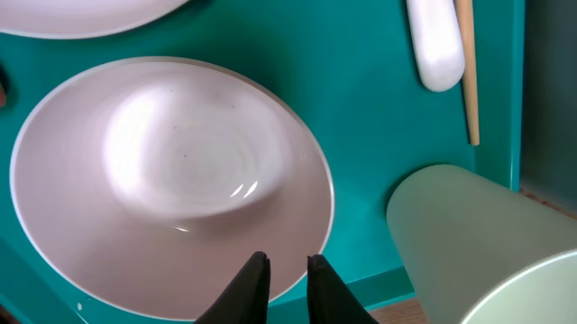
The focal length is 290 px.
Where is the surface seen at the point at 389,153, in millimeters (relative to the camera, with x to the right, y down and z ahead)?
(56, -5, 163)

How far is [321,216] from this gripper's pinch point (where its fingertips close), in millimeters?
36

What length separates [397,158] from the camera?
0.17m

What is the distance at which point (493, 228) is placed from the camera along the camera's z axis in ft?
0.36

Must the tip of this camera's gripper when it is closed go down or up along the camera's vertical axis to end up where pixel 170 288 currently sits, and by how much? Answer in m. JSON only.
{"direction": "down", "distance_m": 0.029}

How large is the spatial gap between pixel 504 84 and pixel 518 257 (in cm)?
8.8

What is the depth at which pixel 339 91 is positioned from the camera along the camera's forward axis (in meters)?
0.15

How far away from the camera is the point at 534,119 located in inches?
5.83

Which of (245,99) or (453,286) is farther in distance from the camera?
(245,99)

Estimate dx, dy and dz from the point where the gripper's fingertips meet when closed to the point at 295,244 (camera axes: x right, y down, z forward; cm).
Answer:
(0.4, 0.6, 4.7)

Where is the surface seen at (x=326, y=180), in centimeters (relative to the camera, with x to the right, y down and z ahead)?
(1.5, 0.7, 11.3)

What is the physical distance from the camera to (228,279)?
0.15 meters

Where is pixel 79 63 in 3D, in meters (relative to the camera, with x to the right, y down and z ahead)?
(-0.095, -0.045, 0.132)

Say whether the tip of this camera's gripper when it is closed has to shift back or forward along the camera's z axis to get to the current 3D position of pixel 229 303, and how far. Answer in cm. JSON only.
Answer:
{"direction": "back", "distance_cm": 3.4}

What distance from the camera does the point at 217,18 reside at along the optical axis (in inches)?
5.06

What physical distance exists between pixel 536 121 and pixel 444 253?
0.09 meters

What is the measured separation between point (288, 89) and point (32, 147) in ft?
0.34

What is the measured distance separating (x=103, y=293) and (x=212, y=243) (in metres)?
0.06

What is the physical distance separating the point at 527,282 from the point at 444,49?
101 mm

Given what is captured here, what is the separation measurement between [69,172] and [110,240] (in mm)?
39

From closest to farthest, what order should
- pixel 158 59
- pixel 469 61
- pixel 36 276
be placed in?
pixel 158 59, pixel 469 61, pixel 36 276

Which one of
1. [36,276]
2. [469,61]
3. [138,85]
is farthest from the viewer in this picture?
[36,276]

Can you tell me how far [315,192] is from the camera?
0.13 m

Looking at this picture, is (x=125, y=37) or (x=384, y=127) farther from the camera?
(x=384, y=127)

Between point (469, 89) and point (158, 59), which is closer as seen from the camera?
point (158, 59)

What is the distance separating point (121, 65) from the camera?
0.09 m

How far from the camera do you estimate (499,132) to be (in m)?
0.15
